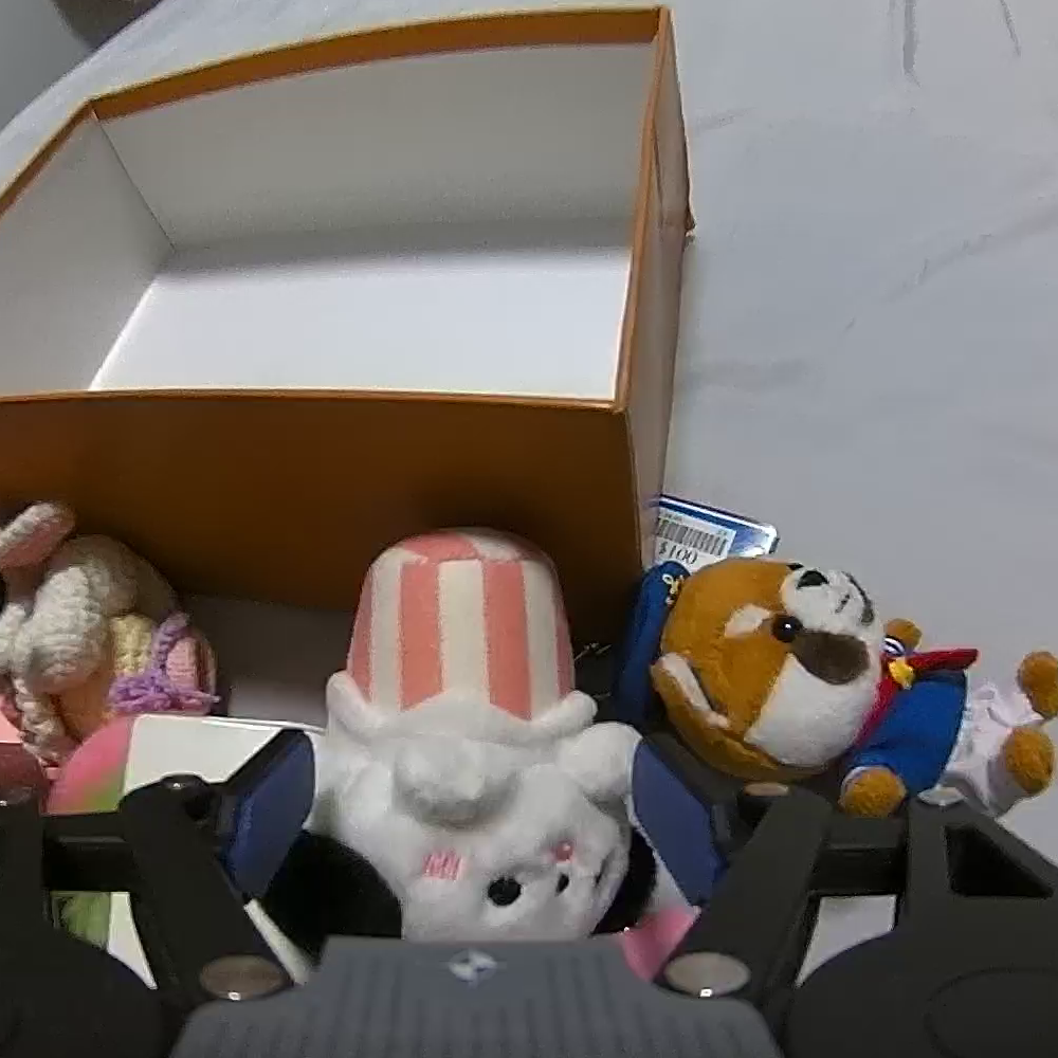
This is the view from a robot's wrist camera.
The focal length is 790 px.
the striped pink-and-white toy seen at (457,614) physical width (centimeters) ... 5.5
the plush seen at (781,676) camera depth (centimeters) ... 19.7
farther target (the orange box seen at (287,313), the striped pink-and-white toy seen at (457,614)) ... orange box
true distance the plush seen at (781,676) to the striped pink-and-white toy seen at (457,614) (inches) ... 3.5
